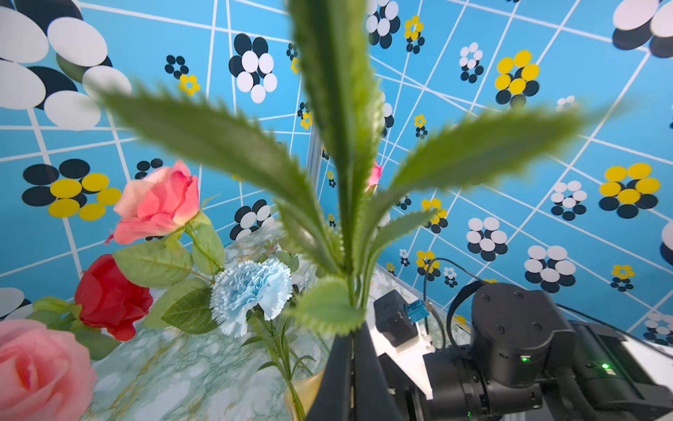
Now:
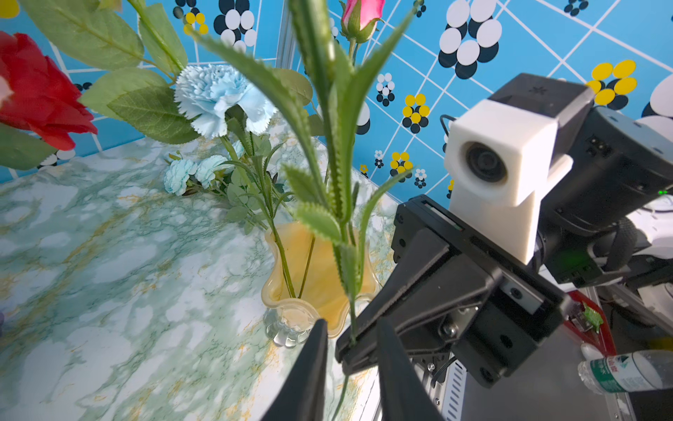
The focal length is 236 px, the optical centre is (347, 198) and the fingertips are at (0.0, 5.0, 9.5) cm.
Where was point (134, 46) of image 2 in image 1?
[186, 262]
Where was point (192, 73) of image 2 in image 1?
[224, 280]
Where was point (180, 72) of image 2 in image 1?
[217, 274]
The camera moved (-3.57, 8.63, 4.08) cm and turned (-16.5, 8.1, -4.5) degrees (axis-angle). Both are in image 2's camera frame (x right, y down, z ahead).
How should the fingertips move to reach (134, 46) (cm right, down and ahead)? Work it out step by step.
In image 1: (186, 262)
Lens distortion: small, but non-square pixels can throw off triangulation
Estimated depth ≈ 17.3 cm
Right of the camera ≈ -15.8 cm
Down from the camera ≈ -10.4 cm
From the fingertips = (right, down, depth) - fingertips = (-15.8, -10.4, 17.3) - (0.0, 5.0, 9.5) = (-15.8, -15.4, 7.8) cm
Between the fingers? no
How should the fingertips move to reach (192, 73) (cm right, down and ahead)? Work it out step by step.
In image 1: (224, 280)
Lens distortion: small, but non-square pixels can throw off triangulation
Estimated depth ≈ 17.7 cm
Right of the camera ≈ -11.8 cm
Down from the camera ≈ -8.7 cm
From the fingertips = (right, down, depth) - fingertips = (-11.8, -8.7, 17.7) - (0.0, 5.0, 9.5) = (-11.8, -13.7, 8.2) cm
Between the fingers? no
